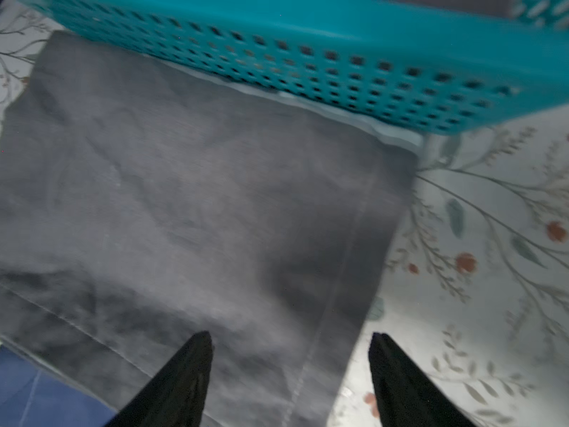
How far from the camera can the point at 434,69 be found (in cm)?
7.9

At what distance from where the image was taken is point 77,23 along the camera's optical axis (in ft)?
0.47

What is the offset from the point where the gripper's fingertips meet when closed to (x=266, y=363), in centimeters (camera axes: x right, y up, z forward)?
(-1.5, -2.8, 3.9)

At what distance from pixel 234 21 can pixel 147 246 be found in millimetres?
121

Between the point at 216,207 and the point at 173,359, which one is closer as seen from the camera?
the point at 173,359

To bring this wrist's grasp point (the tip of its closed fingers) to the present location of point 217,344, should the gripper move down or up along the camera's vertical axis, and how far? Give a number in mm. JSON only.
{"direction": "down", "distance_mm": 20}

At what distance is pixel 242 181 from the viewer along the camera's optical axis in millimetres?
137

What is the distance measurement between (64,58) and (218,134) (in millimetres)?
119

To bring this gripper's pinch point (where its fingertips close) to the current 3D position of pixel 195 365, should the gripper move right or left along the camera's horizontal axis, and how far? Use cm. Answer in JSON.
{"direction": "left", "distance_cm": 3.5}

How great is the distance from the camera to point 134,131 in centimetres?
15.2

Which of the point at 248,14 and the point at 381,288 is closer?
the point at 248,14

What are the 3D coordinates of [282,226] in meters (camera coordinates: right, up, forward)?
(-0.001, -0.007, 0.131)

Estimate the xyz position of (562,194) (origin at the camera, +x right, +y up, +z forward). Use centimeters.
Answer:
(16.7, 1.1, 13.5)

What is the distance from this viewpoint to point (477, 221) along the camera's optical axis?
142 mm

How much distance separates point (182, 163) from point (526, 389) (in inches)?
8.97

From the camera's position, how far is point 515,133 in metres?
0.14

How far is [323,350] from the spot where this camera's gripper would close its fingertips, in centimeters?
4.0

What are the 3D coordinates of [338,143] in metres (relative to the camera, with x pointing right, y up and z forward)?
(0.029, 0.035, 0.125)

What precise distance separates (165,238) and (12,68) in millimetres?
242

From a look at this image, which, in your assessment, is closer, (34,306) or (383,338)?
(383,338)

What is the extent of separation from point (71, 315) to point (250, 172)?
0.427 feet

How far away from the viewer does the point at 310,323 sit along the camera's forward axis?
0.424ft

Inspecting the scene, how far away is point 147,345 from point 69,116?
14.4 centimetres

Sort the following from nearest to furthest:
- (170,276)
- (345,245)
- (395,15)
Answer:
(395,15) < (345,245) < (170,276)

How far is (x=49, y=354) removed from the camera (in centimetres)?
13.8

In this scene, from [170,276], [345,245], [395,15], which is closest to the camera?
[395,15]

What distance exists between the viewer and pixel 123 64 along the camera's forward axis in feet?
0.51
